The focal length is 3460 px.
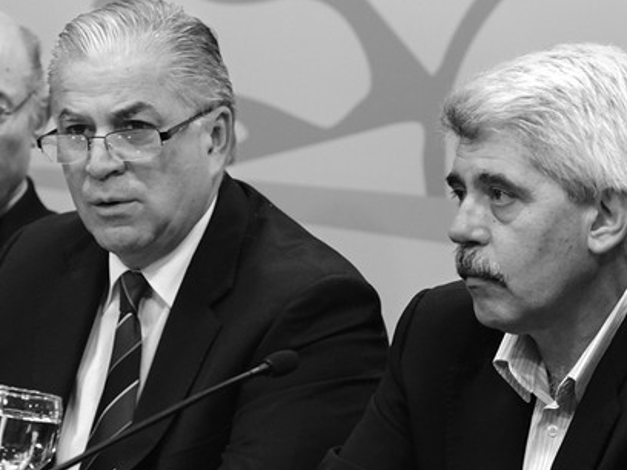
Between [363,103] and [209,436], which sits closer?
[209,436]

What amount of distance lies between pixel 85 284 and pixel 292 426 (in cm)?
96

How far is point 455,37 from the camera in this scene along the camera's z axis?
770 cm

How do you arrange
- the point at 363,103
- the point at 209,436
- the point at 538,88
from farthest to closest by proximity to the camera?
the point at 363,103 > the point at 209,436 > the point at 538,88

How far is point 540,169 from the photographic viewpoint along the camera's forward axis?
5.43 metres

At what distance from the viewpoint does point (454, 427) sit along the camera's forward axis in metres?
5.75

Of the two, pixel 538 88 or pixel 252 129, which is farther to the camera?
pixel 252 129

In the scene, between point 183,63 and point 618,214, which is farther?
point 183,63

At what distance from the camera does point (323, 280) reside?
657 centimetres

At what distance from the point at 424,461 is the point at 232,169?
114 inches

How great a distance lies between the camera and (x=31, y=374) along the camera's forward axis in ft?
22.6

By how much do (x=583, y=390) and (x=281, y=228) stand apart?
1.60 meters

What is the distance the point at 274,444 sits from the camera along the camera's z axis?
20.3 feet

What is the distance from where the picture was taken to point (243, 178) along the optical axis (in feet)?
28.0

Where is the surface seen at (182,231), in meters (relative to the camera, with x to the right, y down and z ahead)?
(-0.26, -0.01, 6.87)

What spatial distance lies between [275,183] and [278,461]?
231 centimetres

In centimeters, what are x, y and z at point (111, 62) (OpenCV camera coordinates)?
(-39, -34, 673)

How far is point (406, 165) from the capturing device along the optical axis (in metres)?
7.85

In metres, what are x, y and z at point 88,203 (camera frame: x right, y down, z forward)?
(-0.44, -0.06, 6.81)

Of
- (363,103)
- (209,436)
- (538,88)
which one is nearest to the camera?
(538,88)

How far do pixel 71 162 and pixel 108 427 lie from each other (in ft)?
1.96

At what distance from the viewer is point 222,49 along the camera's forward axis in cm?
868

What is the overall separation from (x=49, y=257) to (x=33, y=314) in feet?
0.77
